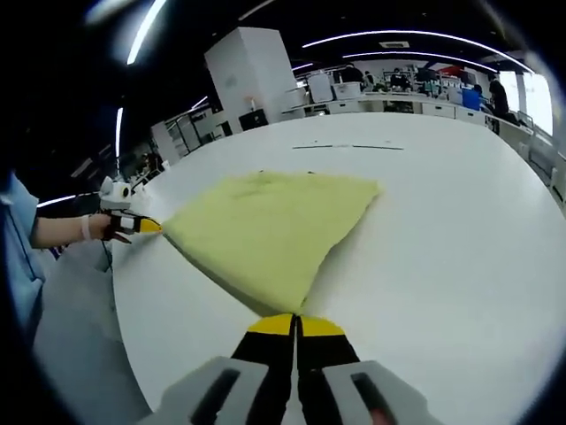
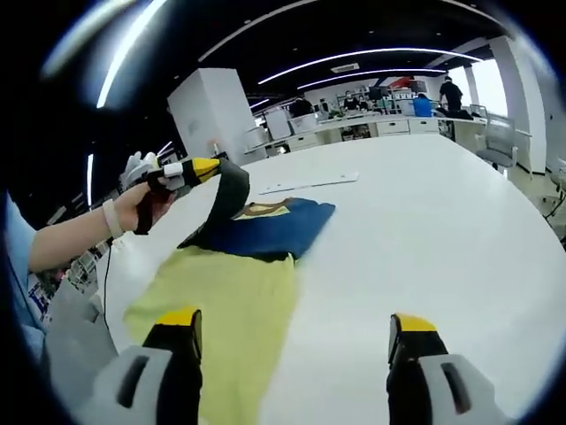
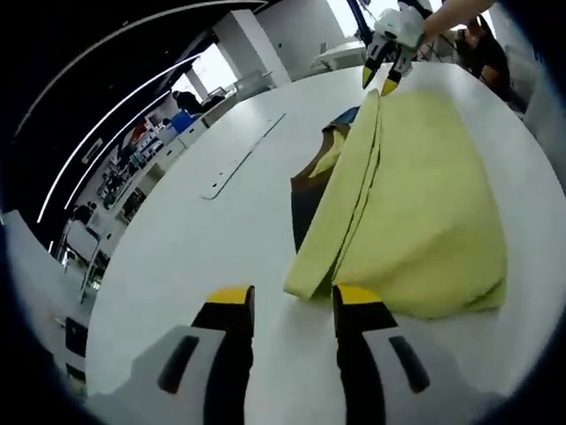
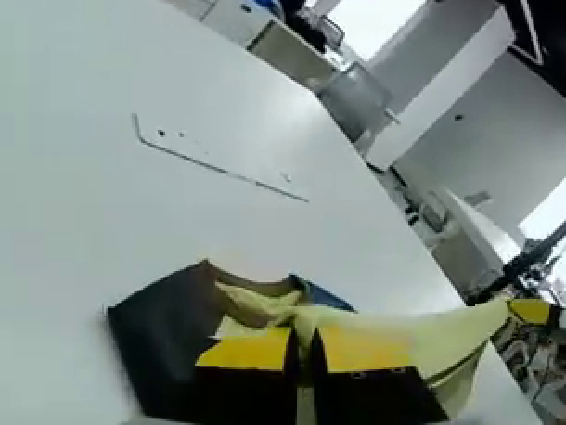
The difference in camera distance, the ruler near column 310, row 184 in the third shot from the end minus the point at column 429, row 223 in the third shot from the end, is 0.265 m.
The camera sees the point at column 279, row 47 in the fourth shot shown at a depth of 2.739 m.
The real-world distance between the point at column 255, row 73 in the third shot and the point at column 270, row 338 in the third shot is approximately 2.991 m.
